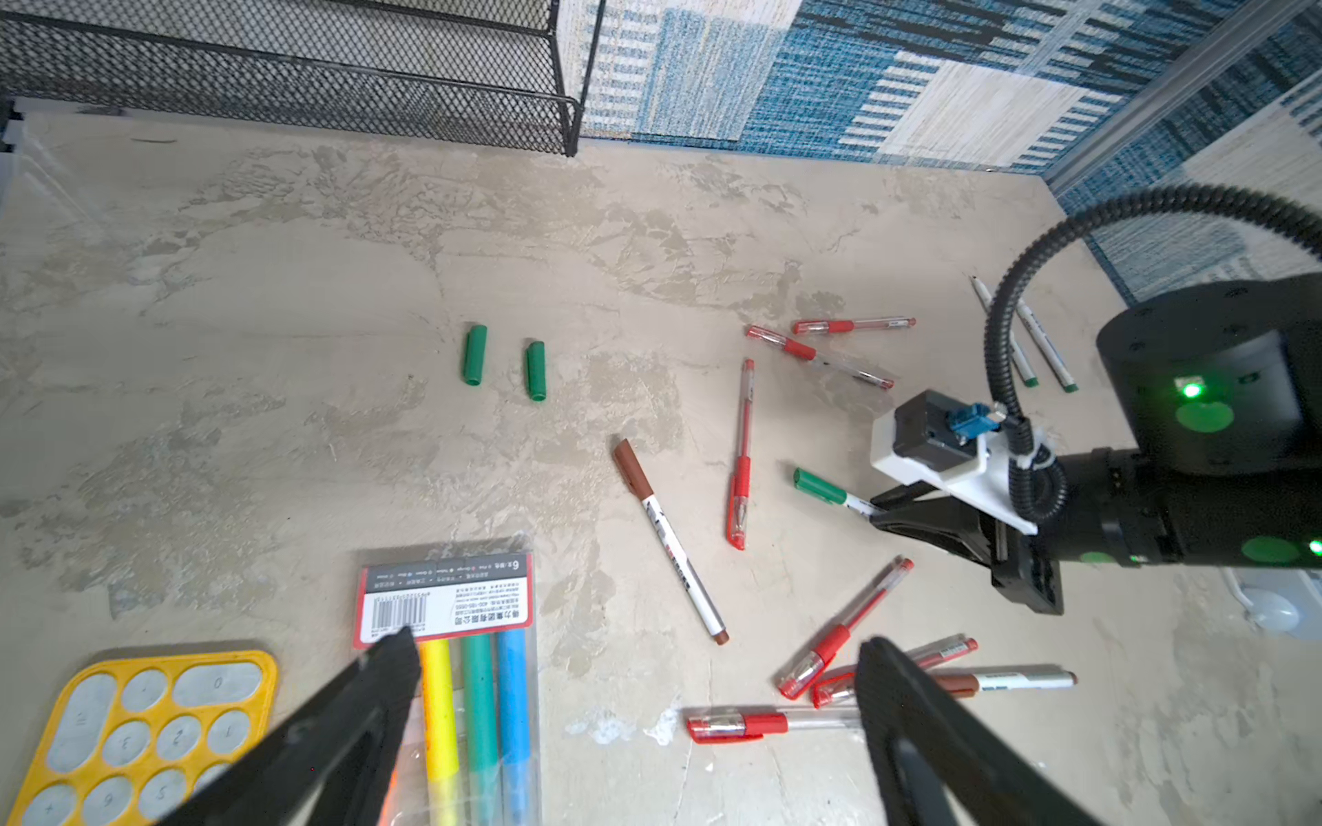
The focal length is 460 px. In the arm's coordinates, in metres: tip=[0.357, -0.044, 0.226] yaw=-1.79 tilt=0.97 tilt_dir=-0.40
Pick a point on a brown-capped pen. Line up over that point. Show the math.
Brown-capped pen: at (668, 539)
Spot straight below the gripper: (552, 660)
Error right in the image ≈ 0.072 m
Error up in the image ≈ 0.067 m
Image right, in the arm's axes = (cos(yaw), sin(yaw)) = (cos(-1.79), sin(-1.79)) = (-0.217, -0.976)
Image up, in the arm's axes = (-sin(yaw), cos(yaw)) = (0.976, -0.217)
Move = error right × image right + error up × image up = 0.072 × (-0.217, -0.976) + 0.067 × (0.976, -0.217) = (0.050, -0.085) m
New position = tip + move = (0.357, -0.044) + (0.050, -0.085) = (0.407, -0.129) m
Length of the move = √(0.050² + (-0.085)²) = 0.099 m
Lined up already (within 0.02 m)? 0.099 ≥ 0.02, so no
